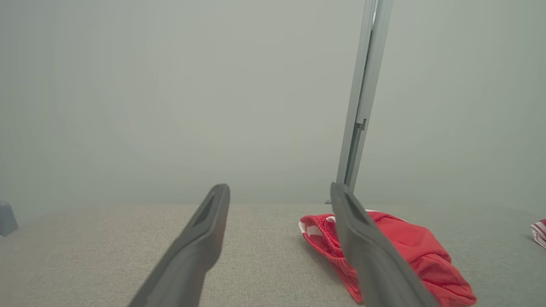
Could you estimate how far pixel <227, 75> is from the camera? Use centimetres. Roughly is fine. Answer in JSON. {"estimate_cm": 69}
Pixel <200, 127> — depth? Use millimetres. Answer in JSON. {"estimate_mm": 721}
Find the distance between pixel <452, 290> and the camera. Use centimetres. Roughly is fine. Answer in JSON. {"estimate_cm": 26}
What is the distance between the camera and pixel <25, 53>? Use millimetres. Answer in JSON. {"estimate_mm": 614}
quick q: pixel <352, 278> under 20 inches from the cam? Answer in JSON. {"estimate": true}
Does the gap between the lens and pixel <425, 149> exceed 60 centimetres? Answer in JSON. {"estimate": true}
